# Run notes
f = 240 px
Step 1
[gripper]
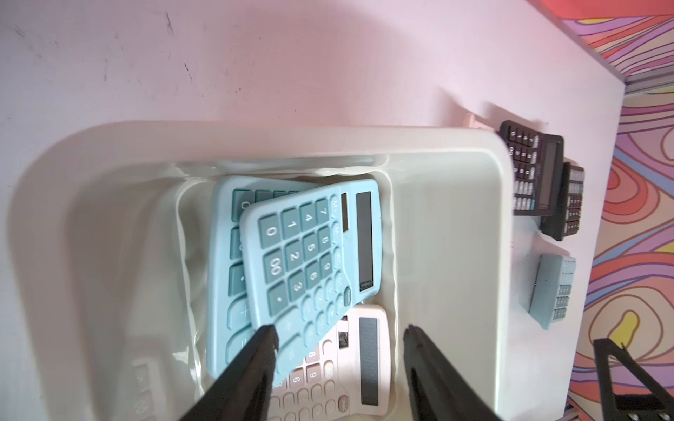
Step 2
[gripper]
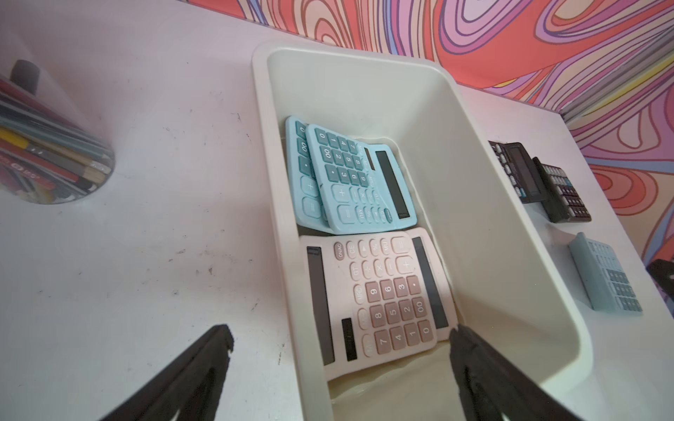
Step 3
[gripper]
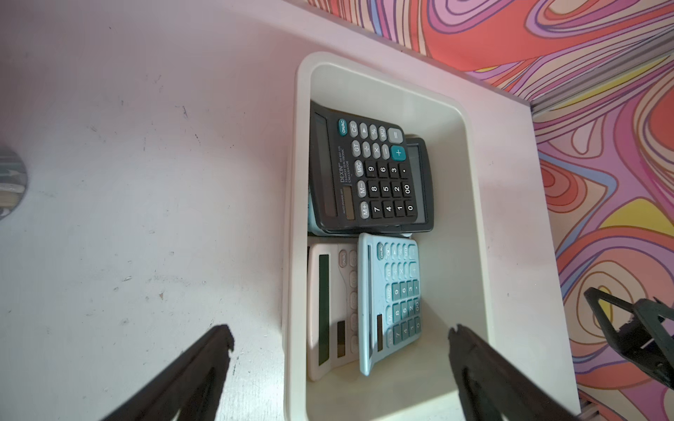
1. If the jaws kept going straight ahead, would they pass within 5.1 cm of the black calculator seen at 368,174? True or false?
true
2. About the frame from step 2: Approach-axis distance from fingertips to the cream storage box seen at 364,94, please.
23.8 cm forward.
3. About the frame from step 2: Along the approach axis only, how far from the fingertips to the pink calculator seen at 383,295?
I'd say 11.4 cm.
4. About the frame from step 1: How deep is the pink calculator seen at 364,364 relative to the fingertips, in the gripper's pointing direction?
9.1 cm in the pointing direction.
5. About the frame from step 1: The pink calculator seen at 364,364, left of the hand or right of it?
From what I can see, right.
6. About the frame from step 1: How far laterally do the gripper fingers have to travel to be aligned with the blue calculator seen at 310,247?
Probably 2.2 cm to the left.
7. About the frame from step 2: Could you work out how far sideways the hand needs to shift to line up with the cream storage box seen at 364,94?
Something like 3.1 cm to the right.
